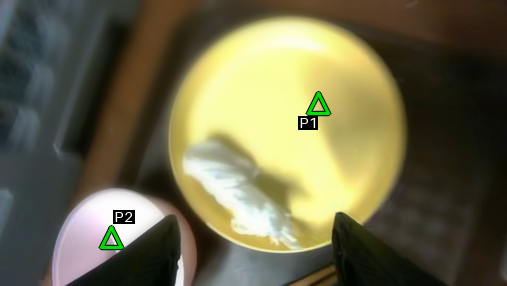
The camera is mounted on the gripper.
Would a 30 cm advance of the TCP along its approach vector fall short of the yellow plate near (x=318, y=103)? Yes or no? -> No
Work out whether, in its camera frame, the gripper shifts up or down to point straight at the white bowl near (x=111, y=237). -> Down
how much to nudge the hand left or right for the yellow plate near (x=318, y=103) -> Right: 5.5 cm
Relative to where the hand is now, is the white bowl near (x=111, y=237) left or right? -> Left
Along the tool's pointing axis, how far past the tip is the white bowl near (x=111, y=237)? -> Approx. 11.2 cm
